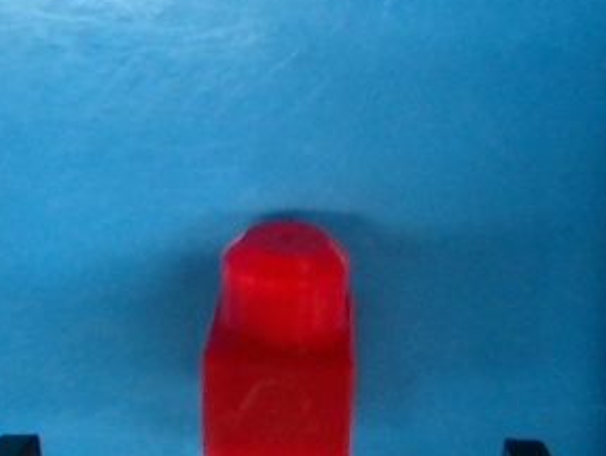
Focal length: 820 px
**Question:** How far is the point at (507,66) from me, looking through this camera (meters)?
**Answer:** 0.171 m

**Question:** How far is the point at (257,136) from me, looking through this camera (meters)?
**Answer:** 0.180 m

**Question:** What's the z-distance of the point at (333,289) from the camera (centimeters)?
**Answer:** 16.8 cm

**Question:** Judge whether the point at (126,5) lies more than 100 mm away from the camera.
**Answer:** yes

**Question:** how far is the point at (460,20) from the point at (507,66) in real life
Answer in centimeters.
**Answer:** 1.4 cm

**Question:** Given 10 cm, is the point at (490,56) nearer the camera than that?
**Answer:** no

